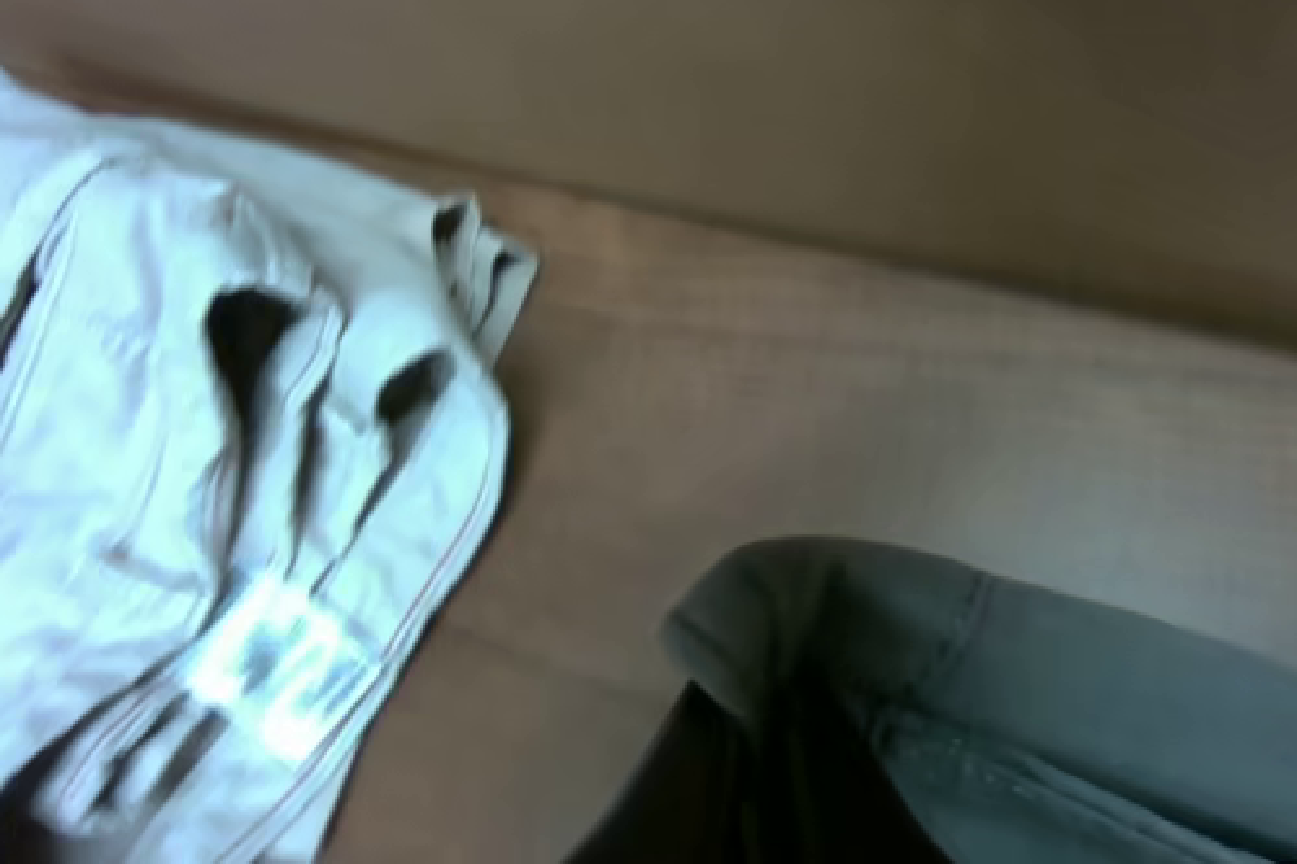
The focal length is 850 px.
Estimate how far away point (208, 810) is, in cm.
25.5
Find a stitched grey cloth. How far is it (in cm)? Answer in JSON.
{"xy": [1082, 735], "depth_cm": 24.4}
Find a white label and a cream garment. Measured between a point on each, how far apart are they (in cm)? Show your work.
White label: pixel (281, 668), depth ≈ 26.2 cm
Cream garment: pixel (343, 512), depth ≈ 27.5 cm
Difference across the image ≈ 4.9 cm
Depth difference = 27.5 - 26.2 = 1.3 cm
Total distance = sqrt(difference across the image^2 + depth difference^2) = sqrt(4.9^2 + 1.3^2) = 5.1 cm
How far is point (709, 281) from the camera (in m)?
0.317
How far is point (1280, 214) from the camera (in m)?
0.225
